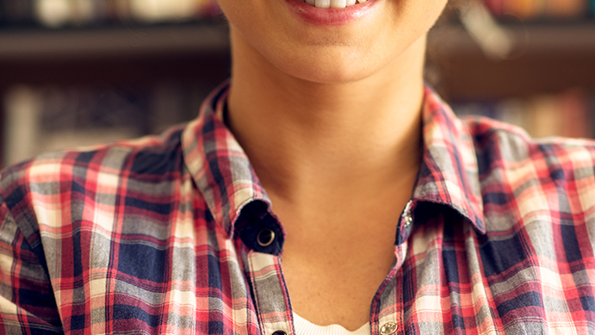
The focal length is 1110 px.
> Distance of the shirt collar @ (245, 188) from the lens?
66 cm.
